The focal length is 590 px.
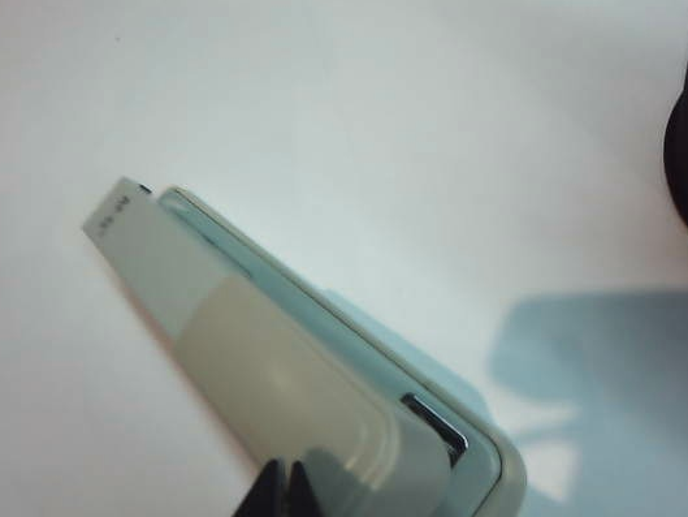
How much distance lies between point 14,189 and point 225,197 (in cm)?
12.0

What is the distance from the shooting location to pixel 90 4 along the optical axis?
0.984 feet

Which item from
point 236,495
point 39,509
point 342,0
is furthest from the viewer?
point 342,0

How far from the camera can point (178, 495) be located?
0.184 metres

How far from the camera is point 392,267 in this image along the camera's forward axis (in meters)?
0.182

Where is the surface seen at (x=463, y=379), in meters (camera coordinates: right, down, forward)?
(0.033, 0.033, 0.162)

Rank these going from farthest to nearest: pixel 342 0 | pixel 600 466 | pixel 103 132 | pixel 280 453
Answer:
pixel 103 132 > pixel 342 0 > pixel 600 466 > pixel 280 453

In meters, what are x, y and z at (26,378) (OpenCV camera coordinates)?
(-0.121, 0.046, 0.228)

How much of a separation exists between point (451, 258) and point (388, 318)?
0.085ft

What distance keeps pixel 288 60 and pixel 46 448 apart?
0.168 meters

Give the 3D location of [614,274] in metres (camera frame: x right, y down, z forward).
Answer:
(0.071, 0.004, 0.156)

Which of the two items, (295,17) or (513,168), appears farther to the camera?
(295,17)

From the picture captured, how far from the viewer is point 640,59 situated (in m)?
0.173

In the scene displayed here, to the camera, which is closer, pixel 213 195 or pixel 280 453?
pixel 280 453

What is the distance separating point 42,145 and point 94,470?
0.155 m

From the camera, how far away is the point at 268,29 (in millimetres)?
241

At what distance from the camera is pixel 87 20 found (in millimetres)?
295

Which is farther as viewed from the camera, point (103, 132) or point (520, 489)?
point (103, 132)

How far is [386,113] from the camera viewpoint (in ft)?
0.665

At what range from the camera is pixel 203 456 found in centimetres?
18.6

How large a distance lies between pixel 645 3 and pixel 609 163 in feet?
0.179

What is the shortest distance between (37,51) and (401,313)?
9.87 inches

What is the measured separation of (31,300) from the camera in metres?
0.241
